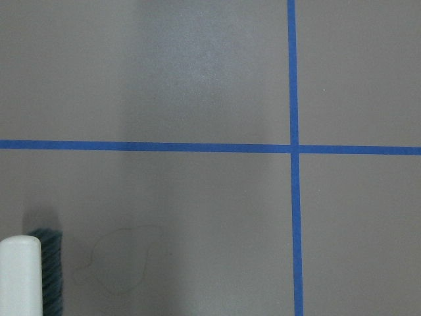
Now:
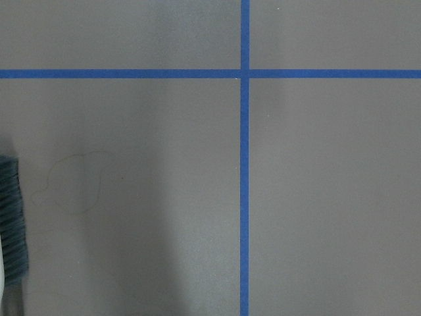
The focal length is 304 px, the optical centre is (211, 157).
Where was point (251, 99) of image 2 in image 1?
[302, 173]
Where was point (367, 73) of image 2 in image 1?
[411, 150]
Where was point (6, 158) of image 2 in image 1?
[52, 233]
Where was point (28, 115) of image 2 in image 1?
[77, 187]
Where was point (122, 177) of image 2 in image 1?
[170, 253]
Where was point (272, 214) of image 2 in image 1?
[327, 295]
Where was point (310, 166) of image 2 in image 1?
[363, 243]
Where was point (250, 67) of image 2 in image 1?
[300, 143]
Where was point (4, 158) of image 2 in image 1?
[50, 233]
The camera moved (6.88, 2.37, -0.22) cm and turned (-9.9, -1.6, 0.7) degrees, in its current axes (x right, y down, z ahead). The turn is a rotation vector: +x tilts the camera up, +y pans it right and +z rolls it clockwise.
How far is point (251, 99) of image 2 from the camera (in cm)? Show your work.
Match in image 1: (302, 173)
Lens distortion: small
Corrected for the turn = (302, 173) rotated by (9.9, 1.6, -0.7) degrees = (312, 119)
Disparity in x = 312 - 251 = 61 px
Pixels from centre = 312 - 211 = 101 px
Depth = (focal length × move right - pixels from centre × move ahead) / disparity = (304 × 6.88 - 101 × (-0.22)) / 61 = (2091.52 - (-22.22)) / 61 = 2113.74 / 61 = 34.7 cm
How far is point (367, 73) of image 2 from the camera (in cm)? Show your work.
Match in image 1: (411, 150)
Lens distortion: small
Corrected for the turn = (411, 150) rotated by (9.9, 1.6, -0.7) degrees = (427, 93)
Disparity in x = 427 - 367 = 60 px
Pixels from centre = 427 - 211 = 216 px
Depth = (focal length × move right - pixels from centre × move ahead) / disparity = (304 × 6.88 - 216 × (-0.22)) / 60 = (2091.52 - (-47.52)) / 60 = 2139.04 / 60 = 35.7 cm
